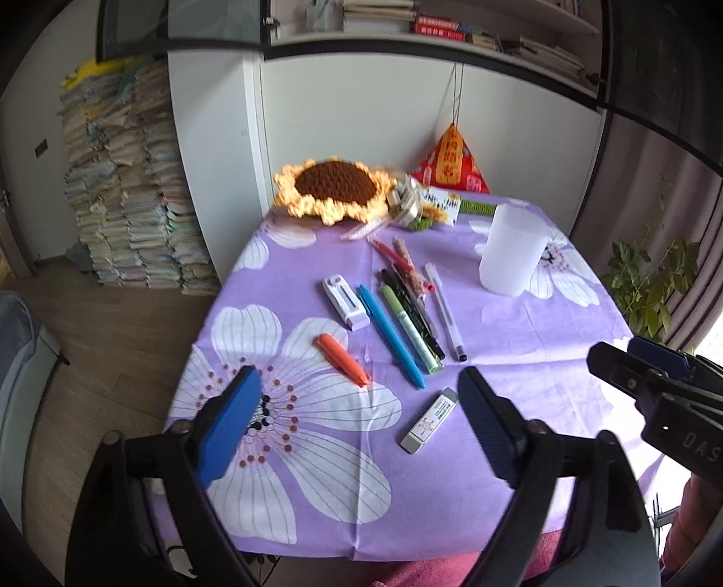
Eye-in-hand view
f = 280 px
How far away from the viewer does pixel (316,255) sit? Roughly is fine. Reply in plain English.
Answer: The depth at pixel (316,255) is 0.37 m.
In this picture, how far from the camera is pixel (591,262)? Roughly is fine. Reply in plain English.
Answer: The distance from the camera to pixel (591,262) is 0.75 m.
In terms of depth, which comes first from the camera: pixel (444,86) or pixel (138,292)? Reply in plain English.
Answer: Of pixel (444,86) and pixel (138,292), the camera is closer to pixel (444,86).
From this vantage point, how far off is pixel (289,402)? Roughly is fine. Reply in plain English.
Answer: Seen from the camera, pixel (289,402) lies at a depth of 0.22 m.
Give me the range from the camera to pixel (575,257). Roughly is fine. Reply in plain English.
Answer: Measured from the camera, pixel (575,257) is 0.40 m away.
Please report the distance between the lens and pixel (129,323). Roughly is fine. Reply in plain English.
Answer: By my estimate, pixel (129,323) is 0.91 m from the camera.
